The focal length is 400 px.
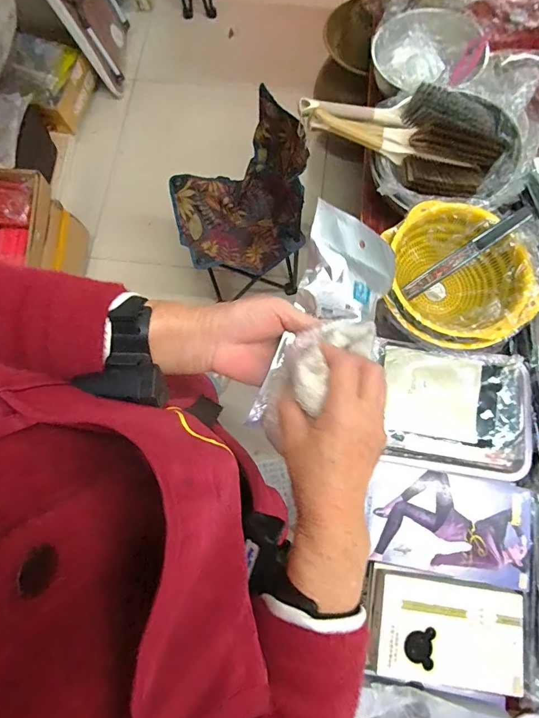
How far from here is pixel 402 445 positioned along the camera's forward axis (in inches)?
27.38

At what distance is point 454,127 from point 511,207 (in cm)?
19.4

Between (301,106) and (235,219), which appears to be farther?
(235,219)

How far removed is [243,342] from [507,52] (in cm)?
111.8

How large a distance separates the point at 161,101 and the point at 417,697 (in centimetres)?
197.8

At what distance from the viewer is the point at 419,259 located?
0.813 meters

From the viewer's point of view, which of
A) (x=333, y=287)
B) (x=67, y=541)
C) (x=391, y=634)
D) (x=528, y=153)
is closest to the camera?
(x=67, y=541)

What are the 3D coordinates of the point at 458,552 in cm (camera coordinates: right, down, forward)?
(29.4, 30.1, 62.0)

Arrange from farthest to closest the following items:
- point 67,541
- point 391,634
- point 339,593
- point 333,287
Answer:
point 391,634, point 333,287, point 339,593, point 67,541

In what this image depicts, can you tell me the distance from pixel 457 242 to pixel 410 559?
582 millimetres

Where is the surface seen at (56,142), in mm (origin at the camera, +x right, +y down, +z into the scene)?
(-813, -831, 1518)

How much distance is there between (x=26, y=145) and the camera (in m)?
1.507

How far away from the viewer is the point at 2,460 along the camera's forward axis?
17.3cm

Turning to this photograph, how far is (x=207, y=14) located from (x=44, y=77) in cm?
81.9

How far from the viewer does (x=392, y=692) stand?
573 millimetres

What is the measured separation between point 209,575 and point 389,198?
0.784 meters

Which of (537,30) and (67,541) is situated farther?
(537,30)

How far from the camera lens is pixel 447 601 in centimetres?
62.1

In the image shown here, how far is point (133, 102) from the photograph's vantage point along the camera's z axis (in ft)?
5.255

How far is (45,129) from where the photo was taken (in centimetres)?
147.9

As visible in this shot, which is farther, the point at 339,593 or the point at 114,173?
the point at 114,173

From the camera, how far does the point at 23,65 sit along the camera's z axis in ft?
4.849

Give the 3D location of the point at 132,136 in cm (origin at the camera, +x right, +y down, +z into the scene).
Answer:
(-56.0, -91.0, 162.1)
